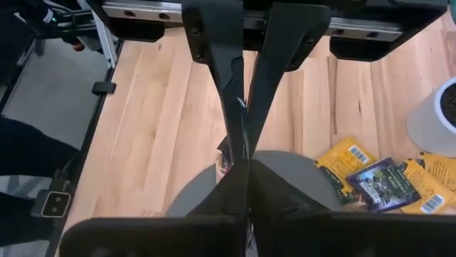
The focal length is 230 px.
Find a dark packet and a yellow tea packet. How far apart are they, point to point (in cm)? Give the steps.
Dark packet: pixel (379, 181), depth: about 32.4 cm
Yellow tea packet: pixel (347, 157), depth: about 35.3 cm
Difference across the image: about 4.4 cm
Depth difference = 35.3 - 32.4 = 2.9 cm
Straight-line distance = sqrt(difference across the image^2 + depth difference^2) = sqrt(4.4^2 + 2.9^2) = 5.3 cm
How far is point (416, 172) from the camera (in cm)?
32.1
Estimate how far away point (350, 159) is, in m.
0.35
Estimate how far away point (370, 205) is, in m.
0.31
